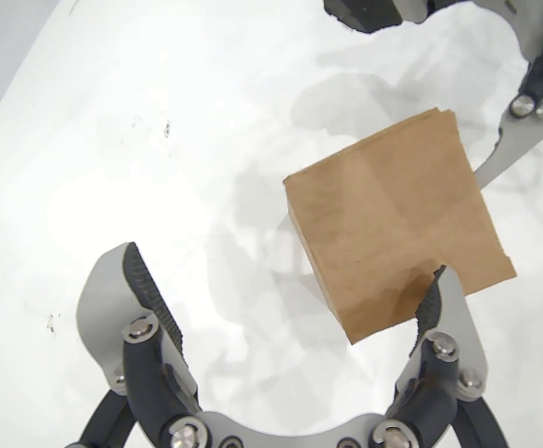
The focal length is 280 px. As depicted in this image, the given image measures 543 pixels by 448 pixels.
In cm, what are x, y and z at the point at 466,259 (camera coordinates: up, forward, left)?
(-1.5, 11.7, -8.7)

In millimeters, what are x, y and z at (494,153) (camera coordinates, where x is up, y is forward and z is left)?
(34, 125, -104)

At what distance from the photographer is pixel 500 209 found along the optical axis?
19.4 cm

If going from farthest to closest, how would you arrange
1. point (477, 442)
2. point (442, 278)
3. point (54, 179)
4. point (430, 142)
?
point (54, 179) → point (430, 142) → point (442, 278) → point (477, 442)

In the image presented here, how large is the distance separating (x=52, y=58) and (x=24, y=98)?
40mm

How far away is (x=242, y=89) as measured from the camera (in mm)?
225

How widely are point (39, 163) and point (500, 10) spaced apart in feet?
1.036

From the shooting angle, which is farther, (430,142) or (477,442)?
(430,142)

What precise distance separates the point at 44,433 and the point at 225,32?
35.0 centimetres

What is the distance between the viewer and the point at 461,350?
0.246ft

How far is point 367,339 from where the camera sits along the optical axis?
19.0 cm

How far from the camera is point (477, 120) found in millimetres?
205

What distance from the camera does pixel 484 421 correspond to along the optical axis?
0.062 meters

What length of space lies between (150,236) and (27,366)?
0.480 feet

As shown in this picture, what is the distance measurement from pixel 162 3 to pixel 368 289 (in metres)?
0.275

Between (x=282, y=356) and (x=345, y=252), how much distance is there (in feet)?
0.365

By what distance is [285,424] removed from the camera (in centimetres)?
18.7

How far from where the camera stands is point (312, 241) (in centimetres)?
12.8

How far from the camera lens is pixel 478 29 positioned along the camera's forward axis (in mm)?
215

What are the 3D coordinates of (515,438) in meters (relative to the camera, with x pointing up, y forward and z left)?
(-0.159, 0.169, -0.182)

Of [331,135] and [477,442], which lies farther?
[331,135]

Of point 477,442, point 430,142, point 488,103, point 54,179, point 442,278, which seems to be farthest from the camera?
point 54,179
